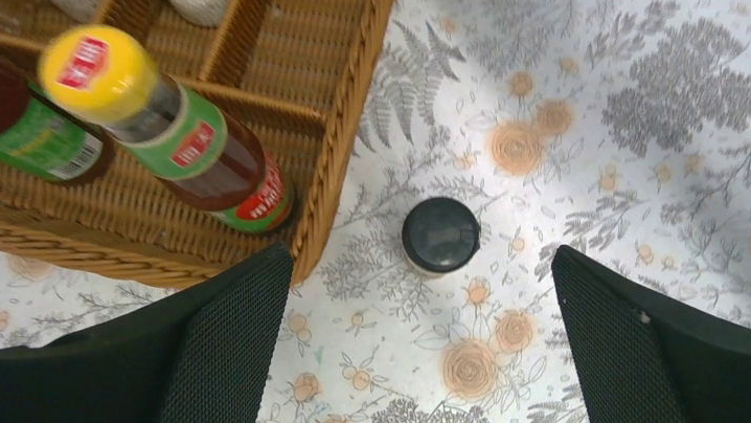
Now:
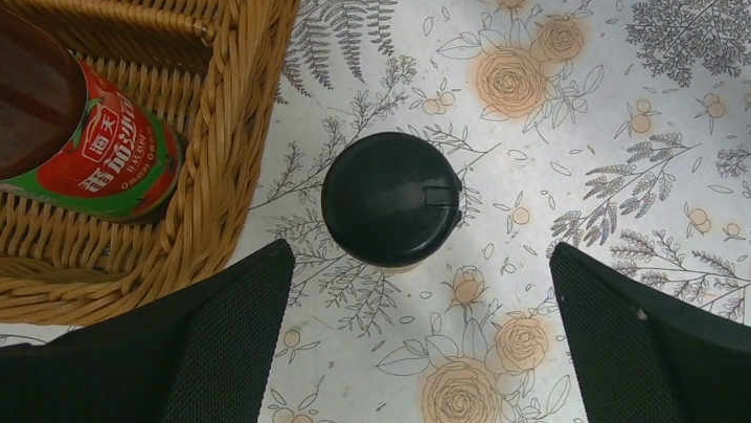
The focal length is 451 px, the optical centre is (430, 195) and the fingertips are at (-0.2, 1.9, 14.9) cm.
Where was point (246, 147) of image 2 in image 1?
[335, 188]
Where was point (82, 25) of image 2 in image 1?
[238, 106]
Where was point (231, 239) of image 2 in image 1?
[321, 249]
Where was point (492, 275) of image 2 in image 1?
[496, 284]
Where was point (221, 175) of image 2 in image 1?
[330, 210]
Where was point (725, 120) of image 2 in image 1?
[669, 183]
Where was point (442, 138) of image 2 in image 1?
[466, 186]
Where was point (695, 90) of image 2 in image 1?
[648, 160]
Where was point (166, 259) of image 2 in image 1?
[296, 261]
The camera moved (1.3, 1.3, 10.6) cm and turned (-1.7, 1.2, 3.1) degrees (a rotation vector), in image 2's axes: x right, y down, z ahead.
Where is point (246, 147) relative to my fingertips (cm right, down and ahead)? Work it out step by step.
Match in image 1: (335, 188)
Lens distortion: small
With the camera's turn undone = (335, 188) rotated by (1.7, -1.2, -3.1) degrees = (324, 180)
Parallax in x = 324 - 246 = 78 px
Pixels from centre = 324 - 430 = -106 px
Depth = (focal length · move right - pixels from centre · move ahead) / parallax = (451 · 1.3 - (-106) · 10.6) / 78 = (586.3 - (-1123.6)) / 78 = 1709.9 / 78 = 21.9 cm
Right of the camera = (x - centre x) · depth / focal length = (246 - 430) · 21.9 / 451 = -8.9 cm
Down from the camera = (y - centre y) · depth / focal length = (147 - 195) · 21.9 / 451 = -2.3 cm
From the fingertips = (right, down, depth) - fingertips = (-8.9, -2.3, 21.9) - (-0.2, 1.9, 14.9) = (-8.7, -4.2, 7.0) cm
Between the fingers? no
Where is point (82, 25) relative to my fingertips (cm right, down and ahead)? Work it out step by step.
Match in image 1: (238, 106)
Lens distortion: small
With the camera's turn undone = (238, 106) rotated by (1.7, -1.2, -3.1) degrees = (221, 102)
Parallax in x = 221 - 82 = 139 px
Pixels from centre = 221 - 430 = -209 px
Depth = (focal length · move right - pixels from centre · move ahead) / parallax = (451 · 1.3 - (-209) · 10.6) / 139 = (586.3 - (-2215.4)) / 139 = 2801.7 / 139 = 20.2 cm
Right of the camera ≈ -15.8 cm
Down from the camera ≈ -7.7 cm
From the fingertips = (right, down, depth) - fingertips = (-15.8, -7.7, 20.2) - (-0.2, 1.9, 14.9) = (-15.6, -9.6, 5.3) cm
Between the fingers? no
